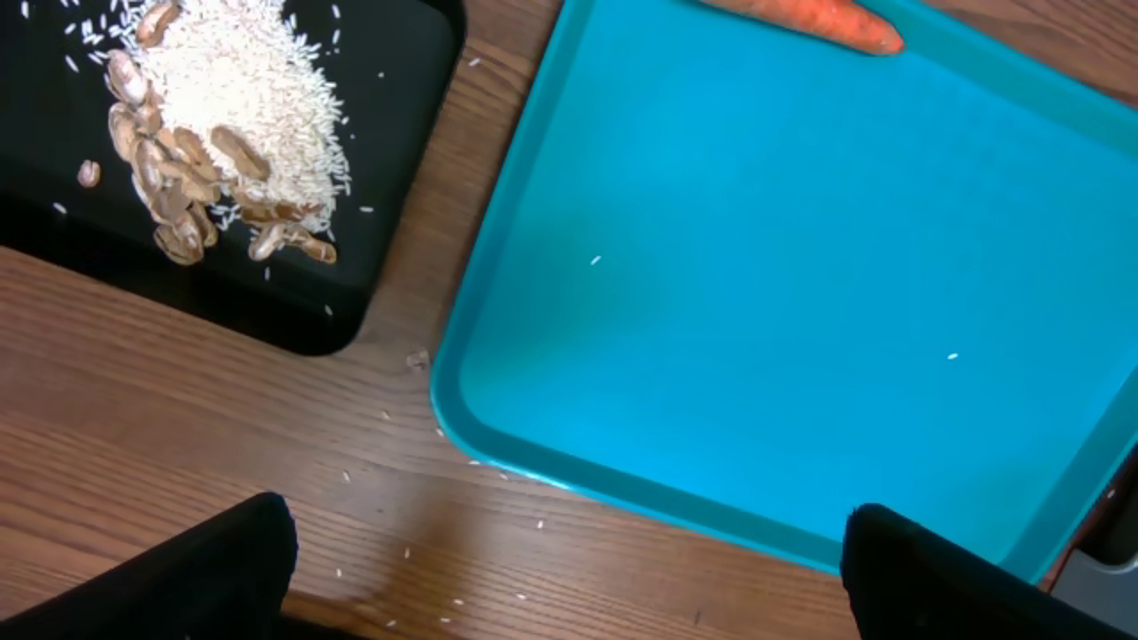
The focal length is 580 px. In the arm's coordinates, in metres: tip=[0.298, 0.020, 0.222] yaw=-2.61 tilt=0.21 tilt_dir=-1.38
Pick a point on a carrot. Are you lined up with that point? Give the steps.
Carrot: at (863, 25)
Going straight down, the gripper lands at: (540, 278)
Error right in the picture ~ 0.153 m
Error up in the picture ~ 0.127 m
Picture right, in the arm's axes = (cos(yaw), sin(yaw)) = (cos(-2.61), sin(-2.61)) = (-0.862, -0.507)
Picture up, in the arm's axes = (-sin(yaw), cos(yaw)) = (0.507, -0.862)
Move = error right * picture right + error up * picture up = 0.153 * (-0.862, -0.507) + 0.127 * (0.507, -0.862) = (-0.067, -0.187) m
Goal = tip + move = (0.298, 0.020) + (-0.067, -0.187) = (0.231, -0.167) m
Distance to move = sqrt((-0.067)**2 + (-0.187)**2) = 0.199 m
Lined up (within 0.02 m)? 0.199 >= 0.02, so no
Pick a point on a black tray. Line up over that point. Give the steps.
Black tray: at (400, 34)
Going straight down, the gripper lands at: (540, 278)
Error right in the picture ~ -0.068 m
Error up in the picture ~ 0.120 m
Picture right, in the arm's axes = (cos(yaw), sin(yaw)) = (cos(-2.61), sin(-2.61)) = (-0.862, -0.507)
Picture up, in the arm's axes = (-sin(yaw), cos(yaw)) = (0.507, -0.862)
Move = error right * picture right + error up * picture up = -0.068 * (-0.862, -0.507) + 0.120 * (0.507, -0.862) = (0.119, -0.069) m
Goal = tip + move = (0.298, 0.020) + (0.119, -0.069) = (0.417, -0.049) m
Distance to move = sqrt(0.119**2 + (-0.069)**2) = 0.138 m
Lined up already (within 0.02 m)? 0.138 >= 0.02, so no
